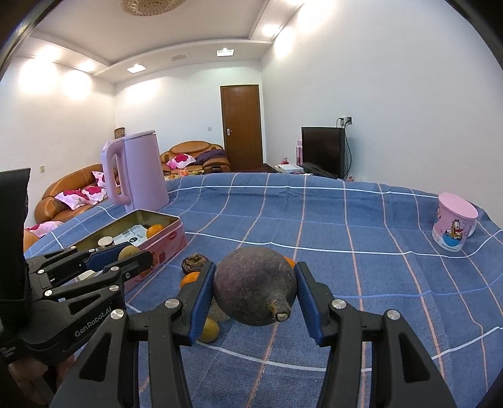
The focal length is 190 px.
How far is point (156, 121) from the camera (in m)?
3.55
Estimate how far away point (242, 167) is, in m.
4.39
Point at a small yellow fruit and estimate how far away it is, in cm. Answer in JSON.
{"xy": [209, 330], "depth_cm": 14.8}
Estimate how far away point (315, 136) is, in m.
1.75
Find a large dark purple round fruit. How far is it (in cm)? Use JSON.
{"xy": [253, 284], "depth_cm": 9.0}
